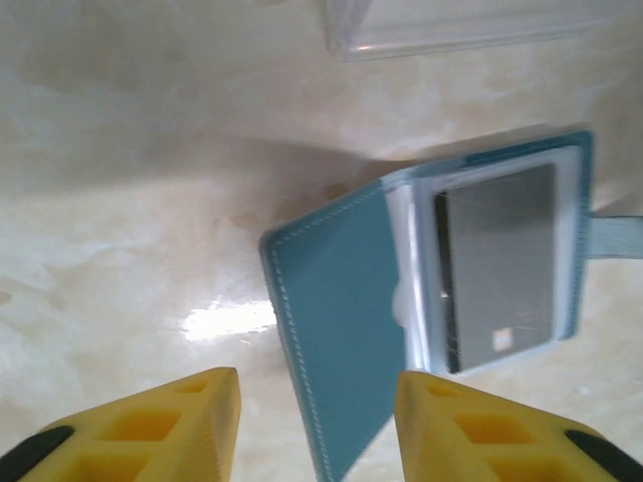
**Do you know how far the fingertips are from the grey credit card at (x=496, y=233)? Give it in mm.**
109

